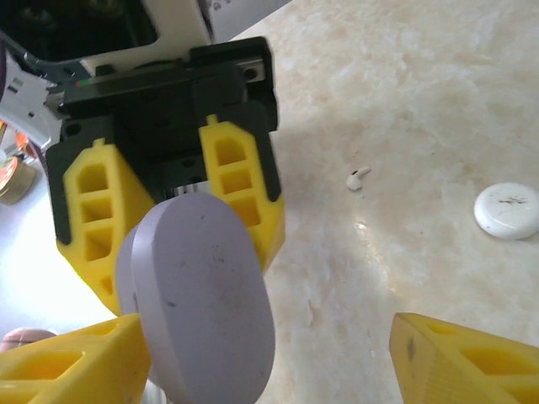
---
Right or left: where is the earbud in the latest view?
right
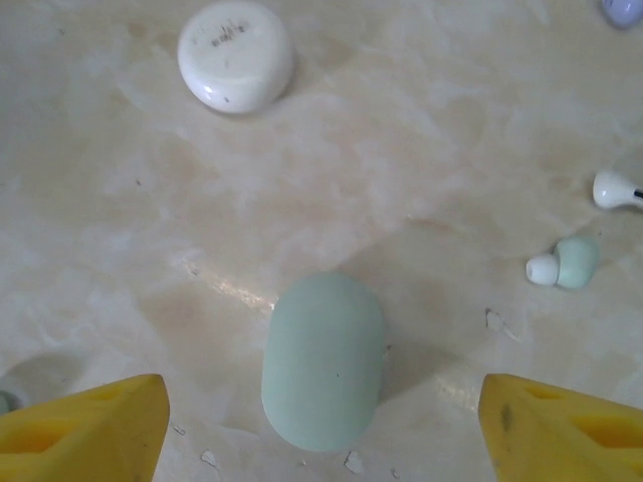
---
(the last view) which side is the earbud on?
right
